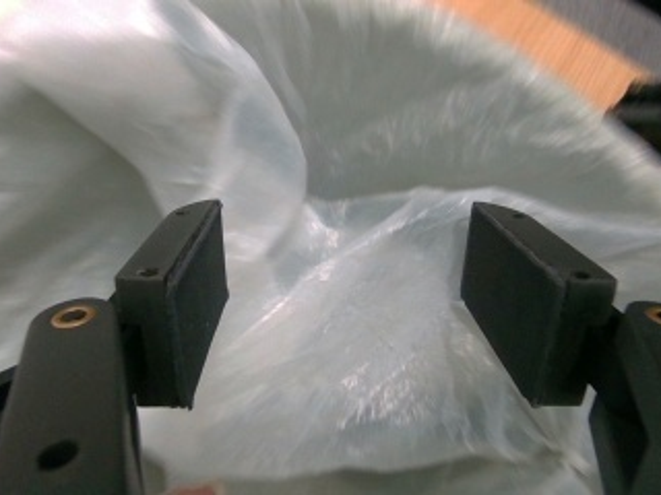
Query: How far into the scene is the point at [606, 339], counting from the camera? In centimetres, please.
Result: ~7.6 centimetres
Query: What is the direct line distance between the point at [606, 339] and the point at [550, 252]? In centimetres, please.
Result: ~1.8 centimetres
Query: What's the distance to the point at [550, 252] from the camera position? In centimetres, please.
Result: ~8.6 centimetres
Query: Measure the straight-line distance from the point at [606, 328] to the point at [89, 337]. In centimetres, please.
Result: ~8.4 centimetres
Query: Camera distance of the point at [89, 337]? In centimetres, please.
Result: ~6.6 centimetres
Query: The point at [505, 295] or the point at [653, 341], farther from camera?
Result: The point at [505, 295]
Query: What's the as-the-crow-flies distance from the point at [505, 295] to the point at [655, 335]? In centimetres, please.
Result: ~2.9 centimetres
